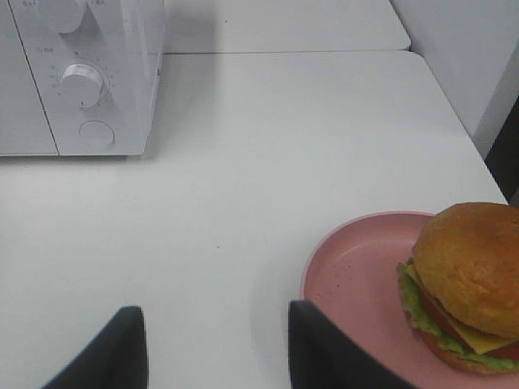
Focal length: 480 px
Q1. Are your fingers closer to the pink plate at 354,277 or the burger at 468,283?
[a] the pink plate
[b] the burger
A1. b

